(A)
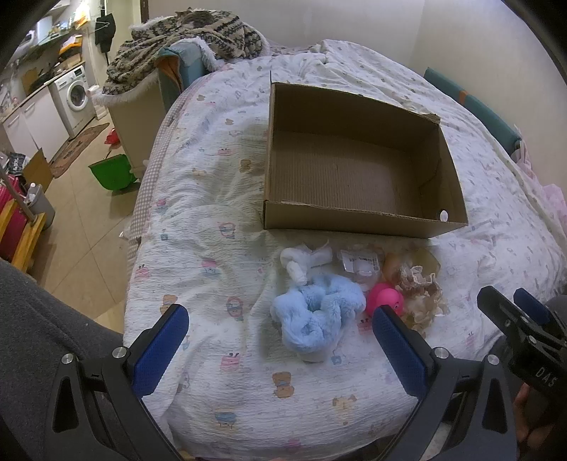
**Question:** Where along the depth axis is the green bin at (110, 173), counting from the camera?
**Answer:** 32.2in

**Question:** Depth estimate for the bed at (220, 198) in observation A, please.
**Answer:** 12.6in

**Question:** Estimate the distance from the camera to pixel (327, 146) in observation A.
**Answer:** 13.3in

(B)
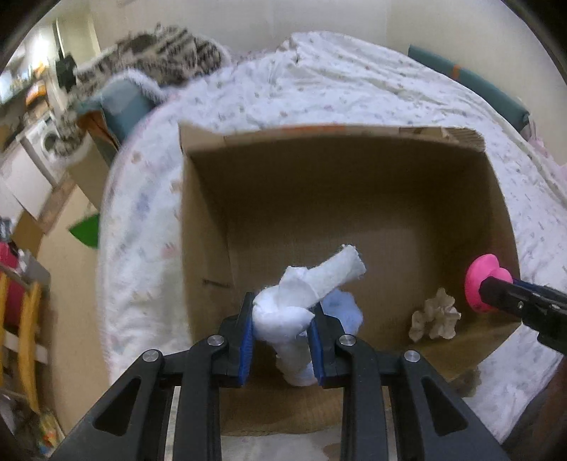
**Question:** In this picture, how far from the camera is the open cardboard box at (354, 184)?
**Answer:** 8.0in

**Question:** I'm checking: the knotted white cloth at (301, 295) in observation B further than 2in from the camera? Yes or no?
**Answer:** yes

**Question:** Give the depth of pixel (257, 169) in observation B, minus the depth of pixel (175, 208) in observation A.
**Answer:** -4.9in

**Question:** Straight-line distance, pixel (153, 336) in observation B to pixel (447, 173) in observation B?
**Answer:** 14.7in

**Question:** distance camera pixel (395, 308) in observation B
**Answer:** 7.8in

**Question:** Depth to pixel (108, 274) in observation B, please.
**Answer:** 8.5in

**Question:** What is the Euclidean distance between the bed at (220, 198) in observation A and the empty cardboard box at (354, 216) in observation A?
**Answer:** 7.9in

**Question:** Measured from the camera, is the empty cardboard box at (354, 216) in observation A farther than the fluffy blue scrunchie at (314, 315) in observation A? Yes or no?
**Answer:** yes

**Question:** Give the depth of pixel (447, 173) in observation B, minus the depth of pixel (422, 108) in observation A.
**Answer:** -18.9in

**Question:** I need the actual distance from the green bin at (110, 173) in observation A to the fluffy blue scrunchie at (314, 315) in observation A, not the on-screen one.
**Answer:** 46.1in

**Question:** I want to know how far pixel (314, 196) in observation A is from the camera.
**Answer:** 12.4in

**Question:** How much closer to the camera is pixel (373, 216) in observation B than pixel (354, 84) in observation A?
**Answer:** 19.5in

